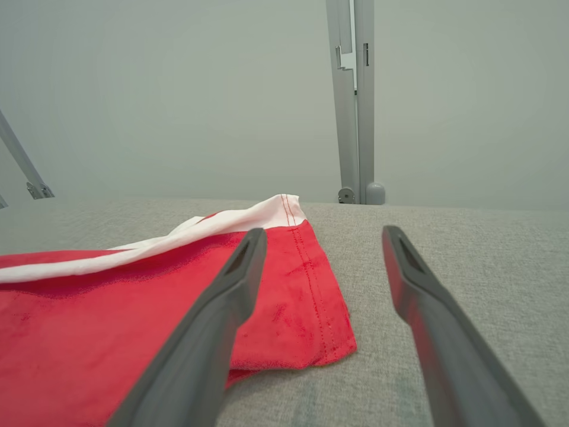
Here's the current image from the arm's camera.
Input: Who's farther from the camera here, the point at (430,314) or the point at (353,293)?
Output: point at (353,293)
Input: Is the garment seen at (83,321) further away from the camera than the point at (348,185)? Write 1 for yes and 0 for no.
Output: 0
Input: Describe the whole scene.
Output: A red fabric item with a white band lies on a grey, textured surface, mostly to the left. Two dark gripper fingers reach in from the bottom, and behind the surface are pale panels with metal frame posts.
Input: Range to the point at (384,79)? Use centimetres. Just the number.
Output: 49.0
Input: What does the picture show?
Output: A red cloth item with a white edge lies on a grey surface in front of two gripper fingers.
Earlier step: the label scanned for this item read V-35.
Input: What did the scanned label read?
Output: V-35
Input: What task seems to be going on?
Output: A two-fingered gripper seems to be handling or folding a piece of cloth on a flat surface.
